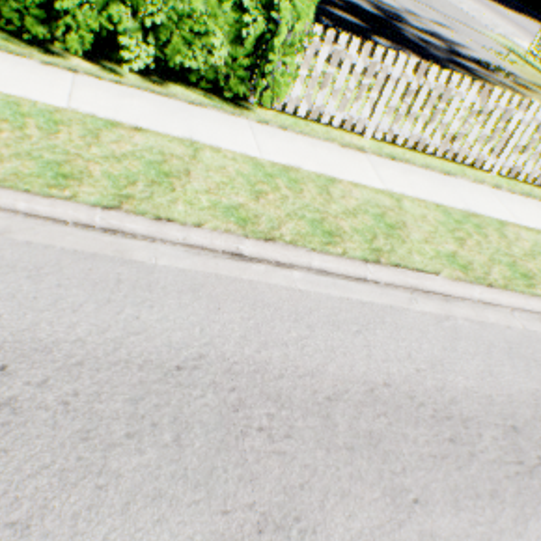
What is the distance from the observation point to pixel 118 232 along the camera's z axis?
530cm

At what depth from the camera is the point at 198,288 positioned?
5.05 meters

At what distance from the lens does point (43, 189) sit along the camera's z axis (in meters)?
5.27

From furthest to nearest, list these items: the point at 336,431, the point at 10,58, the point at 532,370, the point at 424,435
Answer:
the point at 10,58
the point at 532,370
the point at 424,435
the point at 336,431

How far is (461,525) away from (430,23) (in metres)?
23.2

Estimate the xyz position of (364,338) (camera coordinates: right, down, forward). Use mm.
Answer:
(836, 626, 5259)

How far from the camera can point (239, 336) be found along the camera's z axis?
4690 mm

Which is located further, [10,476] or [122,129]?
[122,129]

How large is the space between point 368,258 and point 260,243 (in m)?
1.24

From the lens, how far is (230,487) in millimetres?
3460

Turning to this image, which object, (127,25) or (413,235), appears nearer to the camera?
(413,235)

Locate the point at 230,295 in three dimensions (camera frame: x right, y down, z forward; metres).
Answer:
(-0.34, 0.24, 5.11)

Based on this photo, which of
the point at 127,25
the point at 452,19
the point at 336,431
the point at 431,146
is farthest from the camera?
the point at 452,19

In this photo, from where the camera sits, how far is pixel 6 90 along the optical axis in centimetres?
660

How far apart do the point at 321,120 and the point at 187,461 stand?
6.99 m

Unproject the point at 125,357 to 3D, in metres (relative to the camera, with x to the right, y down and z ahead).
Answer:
(-1.00, 0.62, 4.09)

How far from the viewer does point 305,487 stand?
3.64 meters

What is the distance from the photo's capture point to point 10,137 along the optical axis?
581 cm

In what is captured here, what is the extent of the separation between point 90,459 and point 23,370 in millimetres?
789

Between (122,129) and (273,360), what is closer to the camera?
(273,360)

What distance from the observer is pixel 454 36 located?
2328 centimetres

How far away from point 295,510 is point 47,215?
10.5ft

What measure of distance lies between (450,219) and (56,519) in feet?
21.1
